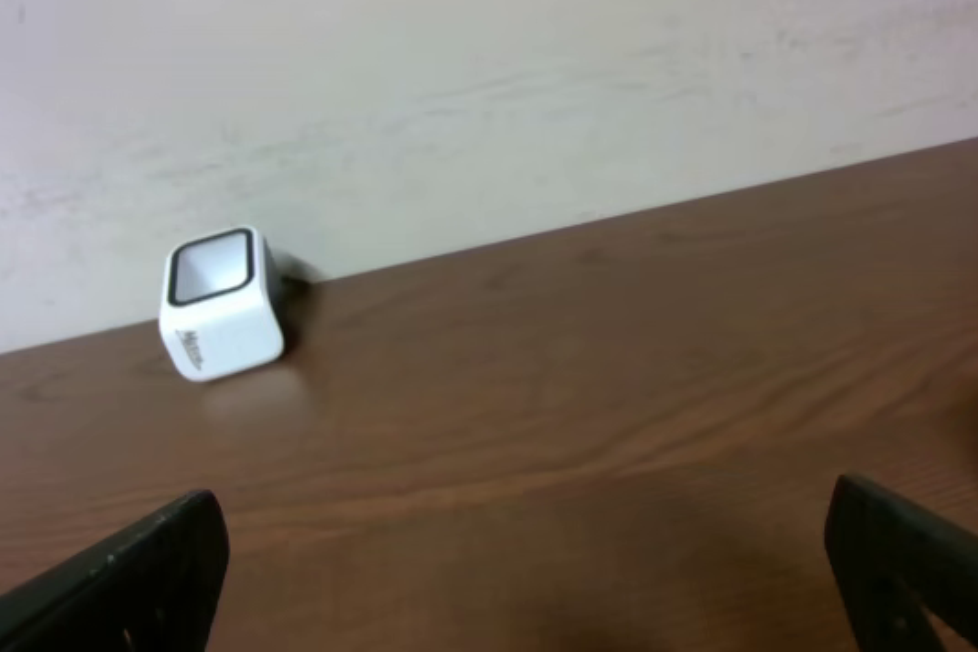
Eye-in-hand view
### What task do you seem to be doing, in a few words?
Possibly reaching for an object

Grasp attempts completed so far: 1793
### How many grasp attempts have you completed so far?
I have completed 1793 grasp attempts so far.

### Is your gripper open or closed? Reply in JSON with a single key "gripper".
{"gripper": "open"}

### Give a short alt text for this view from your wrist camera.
White cube-shaped object on brown wood surface

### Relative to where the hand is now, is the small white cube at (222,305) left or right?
I'd say left.

